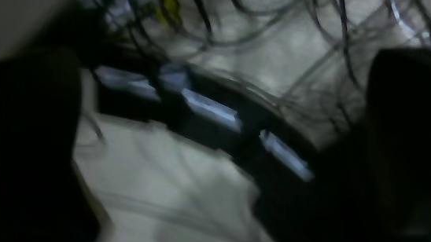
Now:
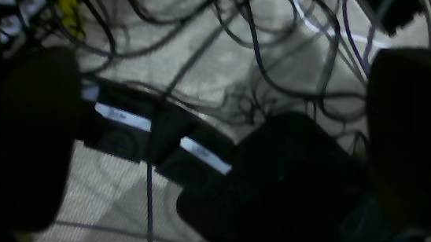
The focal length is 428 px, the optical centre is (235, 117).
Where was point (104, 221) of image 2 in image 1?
[182, 214]
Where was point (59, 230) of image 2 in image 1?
[136, 218]
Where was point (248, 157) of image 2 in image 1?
[331, 165]
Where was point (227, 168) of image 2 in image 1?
[309, 175]
